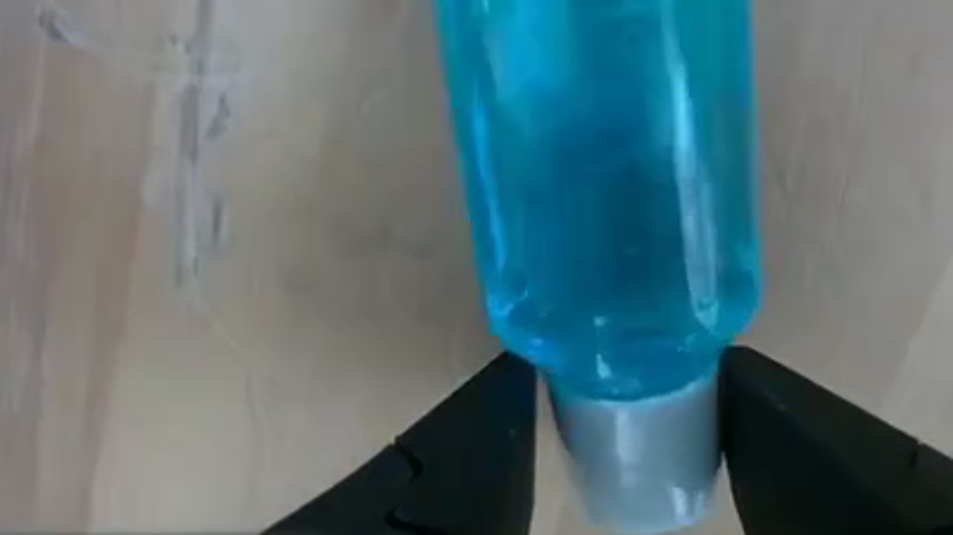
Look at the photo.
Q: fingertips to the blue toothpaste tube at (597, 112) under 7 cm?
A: yep
